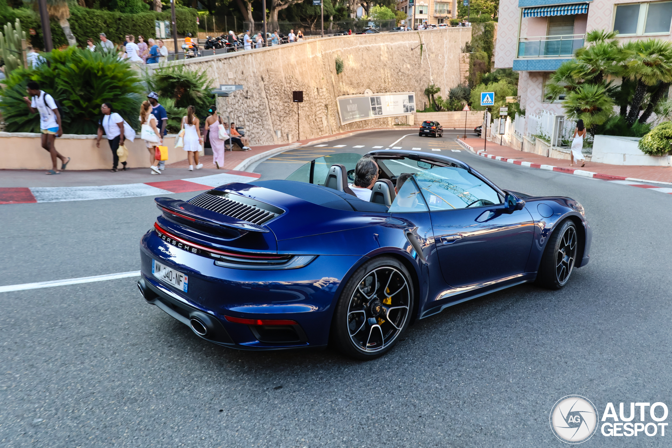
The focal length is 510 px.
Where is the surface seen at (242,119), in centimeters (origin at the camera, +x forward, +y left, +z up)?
(2991, 544, 611)

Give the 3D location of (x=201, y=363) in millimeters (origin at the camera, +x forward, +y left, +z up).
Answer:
(3188, 836, -870)

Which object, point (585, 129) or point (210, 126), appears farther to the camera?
point (585, 129)

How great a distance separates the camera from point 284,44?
38875mm

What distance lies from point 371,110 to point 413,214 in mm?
55073

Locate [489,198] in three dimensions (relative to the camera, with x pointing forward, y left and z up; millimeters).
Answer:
(4324, -1294, 215)

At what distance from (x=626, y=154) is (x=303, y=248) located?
63.9ft

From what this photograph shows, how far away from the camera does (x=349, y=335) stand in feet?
10.3

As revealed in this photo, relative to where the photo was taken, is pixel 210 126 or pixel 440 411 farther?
pixel 210 126

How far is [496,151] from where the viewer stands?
2772 centimetres

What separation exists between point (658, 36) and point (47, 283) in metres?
30.0

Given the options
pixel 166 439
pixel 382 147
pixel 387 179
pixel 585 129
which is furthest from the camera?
pixel 382 147

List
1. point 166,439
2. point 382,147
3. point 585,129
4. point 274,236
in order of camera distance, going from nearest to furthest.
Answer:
1. point 166,439
2. point 274,236
3. point 585,129
4. point 382,147

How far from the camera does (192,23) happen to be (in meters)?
45.5

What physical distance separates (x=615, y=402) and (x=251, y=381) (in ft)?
6.88

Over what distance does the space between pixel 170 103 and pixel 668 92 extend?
2384 centimetres

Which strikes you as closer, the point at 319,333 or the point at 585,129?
the point at 319,333

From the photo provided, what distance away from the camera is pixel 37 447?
7.67ft

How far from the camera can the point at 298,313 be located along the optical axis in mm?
2887

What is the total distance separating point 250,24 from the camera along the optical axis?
54000 millimetres

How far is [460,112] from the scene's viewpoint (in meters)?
63.4

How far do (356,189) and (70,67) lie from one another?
11208mm

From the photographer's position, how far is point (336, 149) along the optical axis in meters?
28.8
